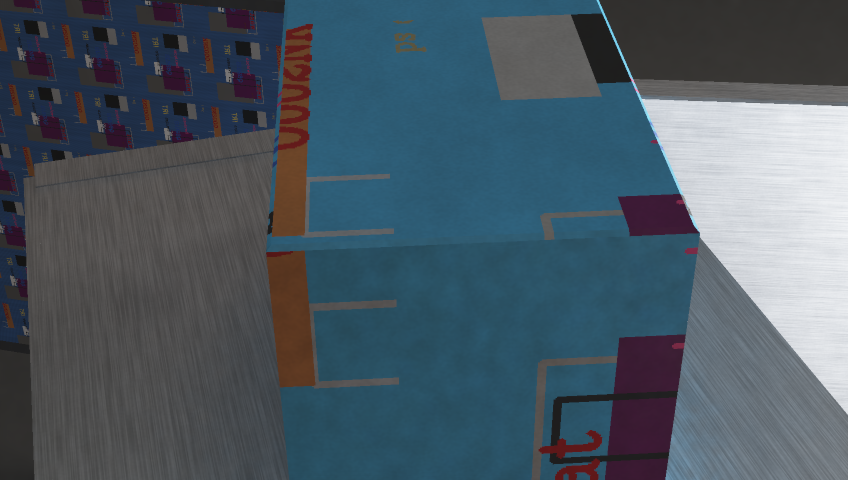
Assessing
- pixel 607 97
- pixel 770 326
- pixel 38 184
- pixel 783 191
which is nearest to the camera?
pixel 607 97

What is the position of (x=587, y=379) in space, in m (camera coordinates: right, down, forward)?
(0.027, 0.023, 0.203)

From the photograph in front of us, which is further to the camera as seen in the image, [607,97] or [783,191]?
[783,191]

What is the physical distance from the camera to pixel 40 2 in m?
0.842

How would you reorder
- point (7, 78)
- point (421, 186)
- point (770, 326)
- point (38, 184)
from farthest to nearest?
point (7, 78)
point (38, 184)
point (770, 326)
point (421, 186)

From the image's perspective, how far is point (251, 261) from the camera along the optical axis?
0.349 metres

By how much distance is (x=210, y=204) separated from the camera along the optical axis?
37.4cm

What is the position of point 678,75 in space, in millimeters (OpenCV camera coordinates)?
(361, -233, 1753)

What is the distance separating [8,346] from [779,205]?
0.774 metres

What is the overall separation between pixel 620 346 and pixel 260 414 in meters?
0.124

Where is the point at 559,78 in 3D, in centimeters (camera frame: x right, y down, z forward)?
(2.5, -3.0, 22.8)

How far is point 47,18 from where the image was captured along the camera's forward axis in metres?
0.848

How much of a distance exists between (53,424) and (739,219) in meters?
0.263

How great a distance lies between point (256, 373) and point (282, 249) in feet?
0.429

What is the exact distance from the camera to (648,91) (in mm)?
431

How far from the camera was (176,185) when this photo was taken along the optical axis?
15.08 inches

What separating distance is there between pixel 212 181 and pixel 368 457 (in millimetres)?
192

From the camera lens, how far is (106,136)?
2.931ft

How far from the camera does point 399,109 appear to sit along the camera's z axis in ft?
0.717

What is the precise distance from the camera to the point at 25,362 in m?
1.250

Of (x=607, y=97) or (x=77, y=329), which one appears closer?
(x=607, y=97)

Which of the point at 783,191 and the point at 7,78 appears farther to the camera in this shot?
the point at 7,78

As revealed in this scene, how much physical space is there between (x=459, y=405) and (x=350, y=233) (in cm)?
3.7
